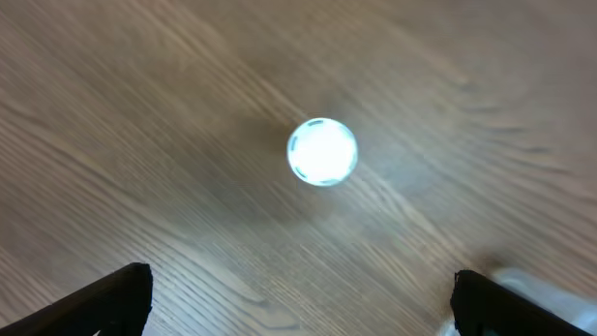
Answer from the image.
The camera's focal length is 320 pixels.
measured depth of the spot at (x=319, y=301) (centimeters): 30.3
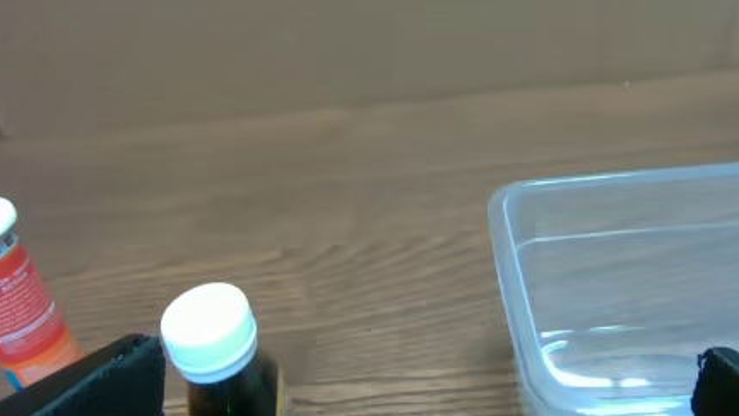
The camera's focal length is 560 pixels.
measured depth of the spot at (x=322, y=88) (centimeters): 61.3
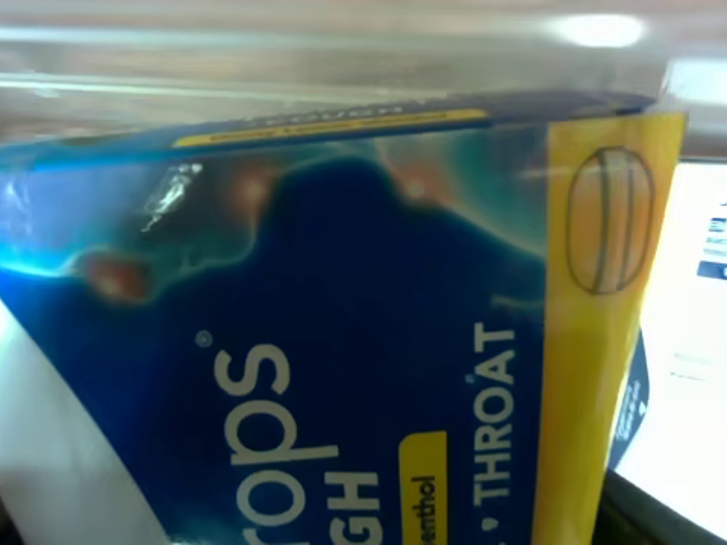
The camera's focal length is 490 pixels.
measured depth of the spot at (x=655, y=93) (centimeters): 13.9
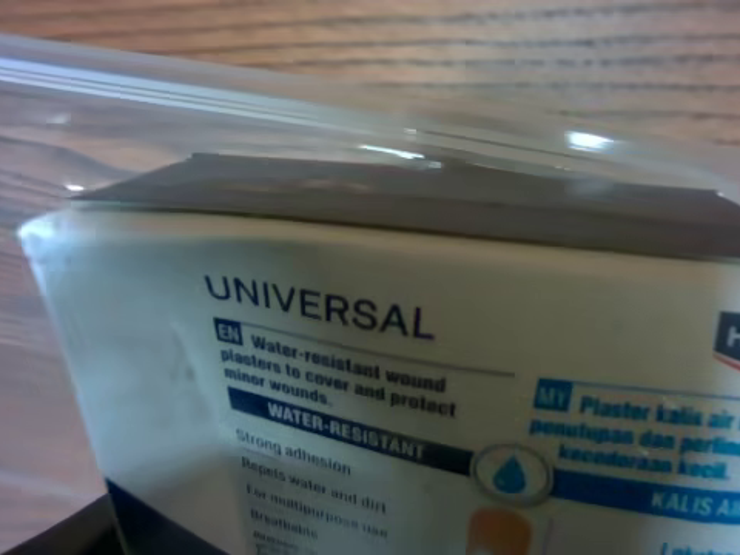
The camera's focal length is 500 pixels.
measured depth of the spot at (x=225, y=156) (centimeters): 20.0
